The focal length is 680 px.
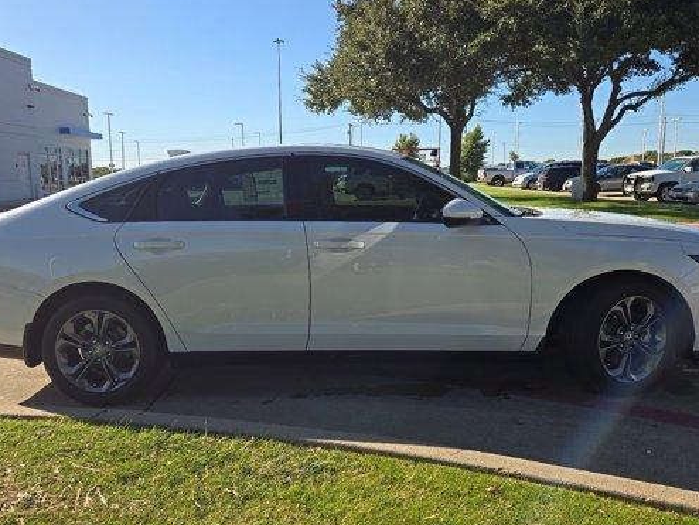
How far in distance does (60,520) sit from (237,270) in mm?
1775

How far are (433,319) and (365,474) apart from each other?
133cm

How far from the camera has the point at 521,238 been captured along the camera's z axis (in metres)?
4.25

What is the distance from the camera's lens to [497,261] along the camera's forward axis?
13.9 ft

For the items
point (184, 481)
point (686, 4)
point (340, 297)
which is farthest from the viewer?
point (686, 4)

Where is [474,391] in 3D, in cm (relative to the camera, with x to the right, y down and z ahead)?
(85, 88, 460)

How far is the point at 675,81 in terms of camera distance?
73.4 feet

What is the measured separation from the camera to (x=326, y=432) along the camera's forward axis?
3720 mm

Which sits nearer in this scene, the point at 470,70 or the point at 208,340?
the point at 208,340

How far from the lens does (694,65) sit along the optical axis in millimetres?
21082

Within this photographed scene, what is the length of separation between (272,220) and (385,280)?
0.81 metres

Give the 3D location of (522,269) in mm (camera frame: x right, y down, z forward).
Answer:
(1089, 45, 4242)

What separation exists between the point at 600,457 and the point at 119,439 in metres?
2.56

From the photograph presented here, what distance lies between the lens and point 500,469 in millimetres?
3237

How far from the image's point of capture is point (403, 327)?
169 inches

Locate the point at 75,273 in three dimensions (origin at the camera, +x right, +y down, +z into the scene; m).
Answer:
(-1.69, 0.07, 4.18)

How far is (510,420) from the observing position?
13.3ft

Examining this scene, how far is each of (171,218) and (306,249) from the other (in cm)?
89

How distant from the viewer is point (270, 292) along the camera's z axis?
4230 millimetres

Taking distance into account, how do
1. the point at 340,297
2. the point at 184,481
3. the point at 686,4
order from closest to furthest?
the point at 184,481
the point at 340,297
the point at 686,4

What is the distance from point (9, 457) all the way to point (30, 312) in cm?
110

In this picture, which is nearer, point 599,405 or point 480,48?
point 599,405

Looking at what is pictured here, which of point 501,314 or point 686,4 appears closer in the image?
point 501,314
